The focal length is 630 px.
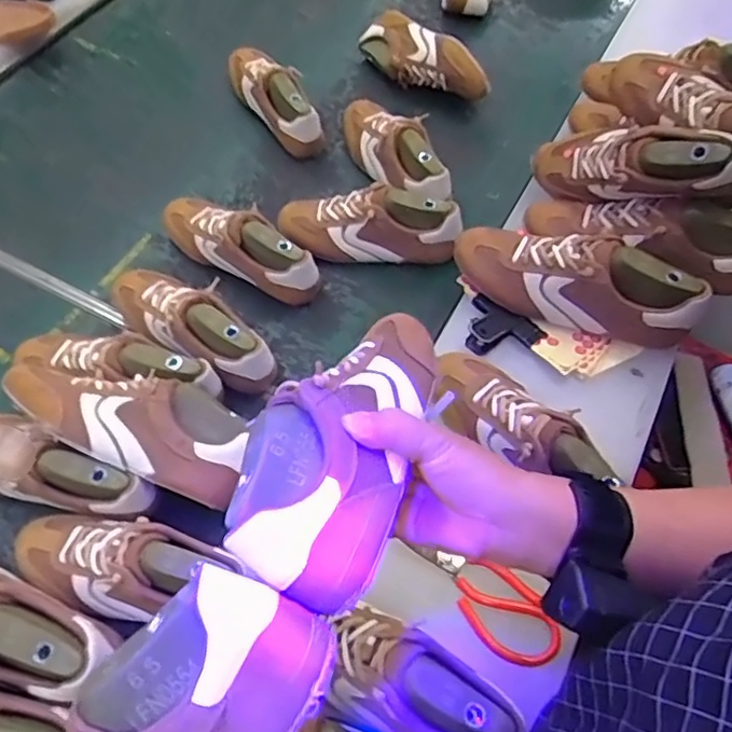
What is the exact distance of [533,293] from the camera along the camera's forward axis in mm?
711

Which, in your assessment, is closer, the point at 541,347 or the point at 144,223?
the point at 541,347

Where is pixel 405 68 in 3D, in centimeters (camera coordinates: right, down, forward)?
(6.4, -47.8, 100.6)

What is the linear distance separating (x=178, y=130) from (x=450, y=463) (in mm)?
851

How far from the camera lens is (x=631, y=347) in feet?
2.340

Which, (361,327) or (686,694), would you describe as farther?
(361,327)

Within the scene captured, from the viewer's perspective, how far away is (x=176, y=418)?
0.640m

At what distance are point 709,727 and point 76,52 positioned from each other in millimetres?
1294

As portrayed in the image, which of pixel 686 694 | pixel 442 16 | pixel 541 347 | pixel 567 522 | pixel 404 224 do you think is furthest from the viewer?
pixel 442 16

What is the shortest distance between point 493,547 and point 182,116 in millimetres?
920

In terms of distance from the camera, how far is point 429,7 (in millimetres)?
1133

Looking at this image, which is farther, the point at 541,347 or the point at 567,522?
the point at 541,347

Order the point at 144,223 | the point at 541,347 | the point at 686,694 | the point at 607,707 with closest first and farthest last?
1. the point at 686,694
2. the point at 607,707
3. the point at 541,347
4. the point at 144,223

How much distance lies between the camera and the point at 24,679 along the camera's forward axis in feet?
1.800

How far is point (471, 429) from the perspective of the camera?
624mm

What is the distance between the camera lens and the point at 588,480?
38.7cm

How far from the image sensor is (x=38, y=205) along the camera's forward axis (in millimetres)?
937

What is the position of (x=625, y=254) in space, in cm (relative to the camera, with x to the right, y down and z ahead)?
(27.2, -11.6, 65.5)

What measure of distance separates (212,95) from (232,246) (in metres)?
0.400

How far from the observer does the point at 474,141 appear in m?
1.015

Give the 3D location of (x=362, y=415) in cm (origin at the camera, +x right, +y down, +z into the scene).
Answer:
(-0.2, 3.0, 38.0)

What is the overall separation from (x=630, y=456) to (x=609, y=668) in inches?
15.30
